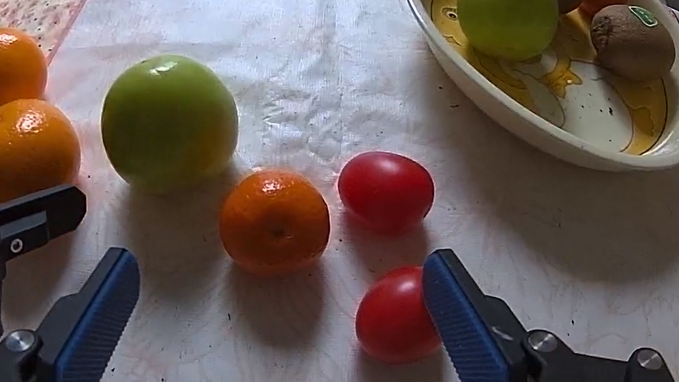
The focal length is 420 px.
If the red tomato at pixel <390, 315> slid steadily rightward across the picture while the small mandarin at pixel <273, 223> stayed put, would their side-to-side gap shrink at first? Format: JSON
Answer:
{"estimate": "no"}
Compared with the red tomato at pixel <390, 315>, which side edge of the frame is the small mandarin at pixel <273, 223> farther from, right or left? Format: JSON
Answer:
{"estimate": "right"}
